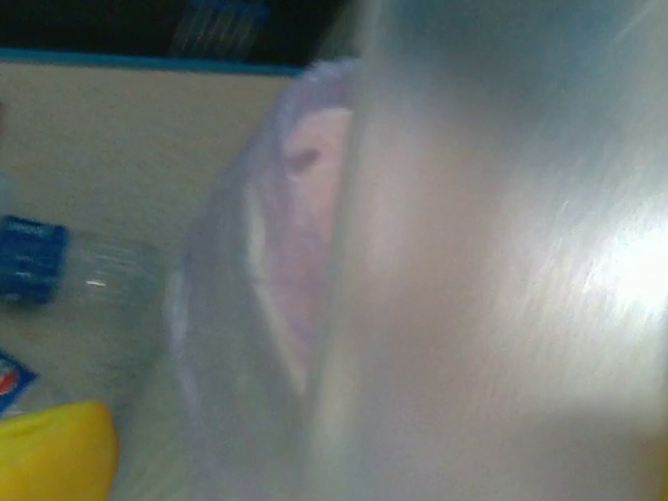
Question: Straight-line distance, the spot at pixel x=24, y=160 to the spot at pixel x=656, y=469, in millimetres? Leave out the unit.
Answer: 573

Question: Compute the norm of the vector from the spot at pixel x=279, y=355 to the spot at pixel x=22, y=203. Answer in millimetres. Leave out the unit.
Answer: 428

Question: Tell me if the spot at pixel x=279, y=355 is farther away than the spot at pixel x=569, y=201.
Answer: yes

